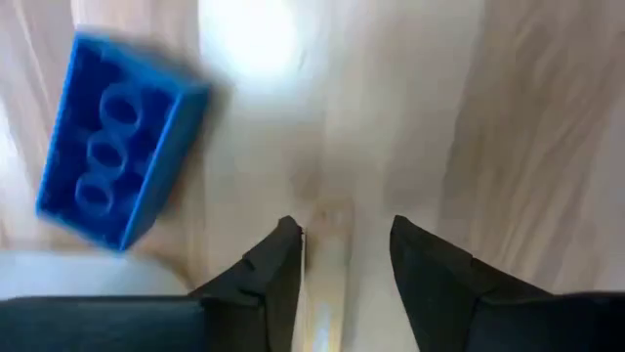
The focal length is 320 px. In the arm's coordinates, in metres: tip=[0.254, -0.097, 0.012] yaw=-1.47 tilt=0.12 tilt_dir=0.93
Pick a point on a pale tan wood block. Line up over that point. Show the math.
Pale tan wood block: pixel (325, 279)
Going straight down, the gripper lands at: (344, 220)
Offset right in the picture: about -0.008 m
Offset up in the picture: about -0.027 m
Picture right, in the arm's axes = (cos(yaw), sin(yaw)) = (cos(-1.47), sin(-1.47)) = (0.101, -0.995)
Picture up, in the arm's axes = (-sin(yaw), cos(yaw)) = (0.995, 0.101)
Move = offset right * picture right + offset up * picture up = -0.008 * (0.101, -0.995) + (-0.027) * (0.995, 0.101) = (-0.028, 0.005) m
New position = tip + move = (0.254, -0.097) + (-0.028, 0.005) = (0.226, -0.092) m
Length of the move = sqrt((-0.028)^2 + 0.005^2) = 0.028 m
Lined up already (within 0.02 m)? 0.028 >= 0.02, so no
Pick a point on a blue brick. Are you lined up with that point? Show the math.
Blue brick: pixel (117, 137)
Going straight down, the gripper lands at: (344, 220)
Offset right in the picture: about -0.070 m
Offset up in the picture: about 0.034 m
Picture right, in the arm's axes = (cos(yaw), sin(yaw)) = (cos(-1.47), sin(-1.47)) = (0.101, -0.995)
Picture up, in the arm's axes = (-sin(yaw), cos(yaw)) = (0.995, 0.101)
Move = offset right * picture right + offset up * picture up = -0.070 * (0.101, -0.995) + 0.034 * (0.995, 0.101) = (0.027, 0.073) m
New position = tip + move = (0.254, -0.097) + (0.027, 0.073) = (0.281, -0.024) m
Length of the move = sqrt(0.027^2 + 0.073^2) = 0.078 m
Lined up (within 0.02 m)? 0.078 >= 0.02, so no
